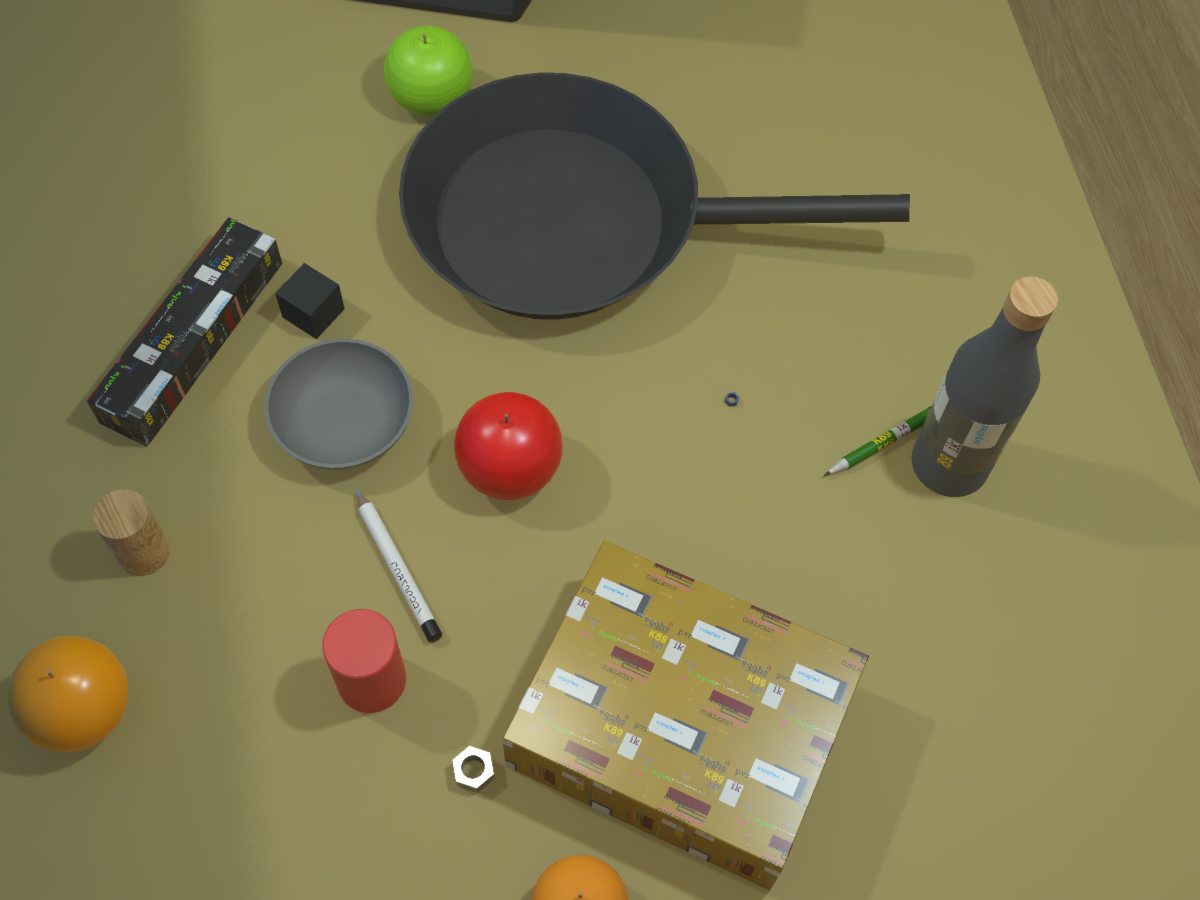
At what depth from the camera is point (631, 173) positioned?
127.8 centimetres

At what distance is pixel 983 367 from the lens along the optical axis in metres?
1.01

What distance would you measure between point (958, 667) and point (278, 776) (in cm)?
48.4

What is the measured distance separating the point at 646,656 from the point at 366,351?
33.7cm

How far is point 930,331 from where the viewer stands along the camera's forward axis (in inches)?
47.93

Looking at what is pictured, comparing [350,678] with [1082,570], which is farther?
[1082,570]

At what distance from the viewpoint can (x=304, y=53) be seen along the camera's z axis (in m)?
1.33

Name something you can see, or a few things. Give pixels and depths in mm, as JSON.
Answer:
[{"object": "cylinder", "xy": [364, 660], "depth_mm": 1000}, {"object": "box", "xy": [685, 713], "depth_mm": 998}]

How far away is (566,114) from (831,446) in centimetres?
37.0

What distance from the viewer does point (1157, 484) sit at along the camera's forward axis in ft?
3.80

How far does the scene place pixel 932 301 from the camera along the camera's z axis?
123.0 centimetres

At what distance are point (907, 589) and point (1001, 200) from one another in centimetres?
37.0

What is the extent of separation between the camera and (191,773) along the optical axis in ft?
3.41

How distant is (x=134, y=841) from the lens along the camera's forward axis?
3.339ft

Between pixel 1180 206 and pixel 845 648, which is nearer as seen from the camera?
pixel 845 648

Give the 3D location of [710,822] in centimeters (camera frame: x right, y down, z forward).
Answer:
(7.0, 23.7, 96.5)

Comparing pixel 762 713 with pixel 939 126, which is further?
pixel 939 126

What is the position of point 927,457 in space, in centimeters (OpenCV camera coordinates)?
(24.3, 0.6, 112.6)
